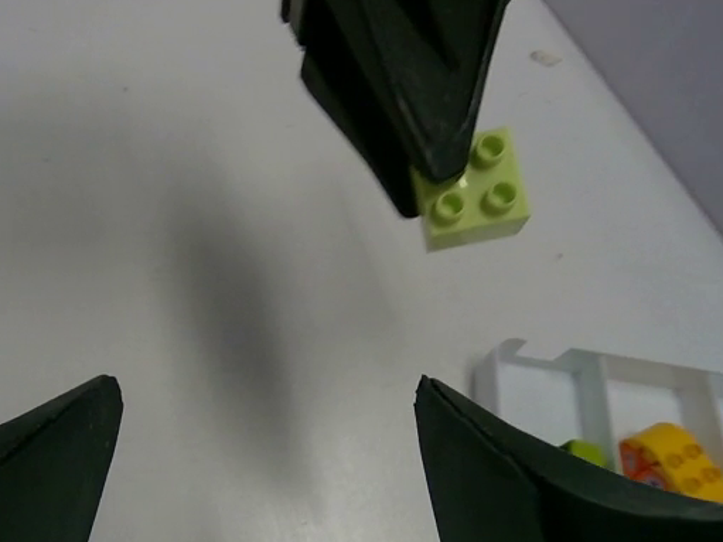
what's the forward distance to the orange lego at pixel (677, 464) from the fingertips along the gripper's pointing direction
Answer in metres.
0.071 metres.
Sideways move to line up with the orange lego at pixel (677, 464), please. Answer in metres.
Right 0.248 metres.
